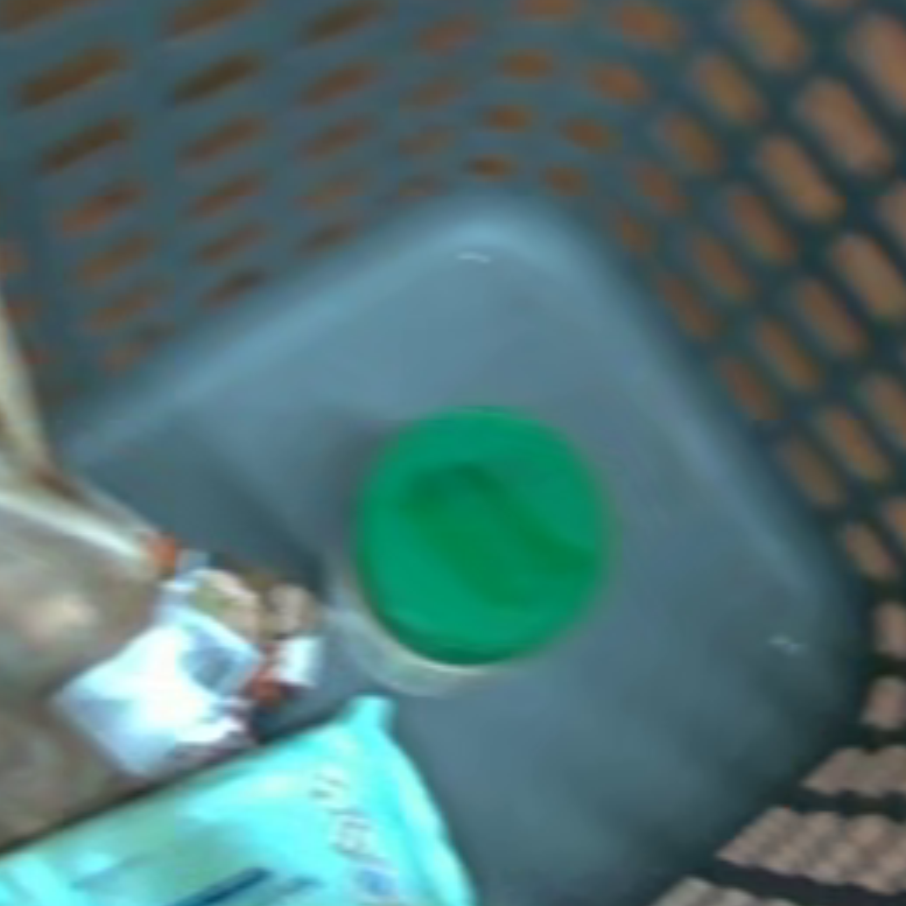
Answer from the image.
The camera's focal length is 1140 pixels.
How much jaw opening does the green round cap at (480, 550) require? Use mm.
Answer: 66 mm
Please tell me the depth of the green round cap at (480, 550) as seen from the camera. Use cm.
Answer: 29 cm
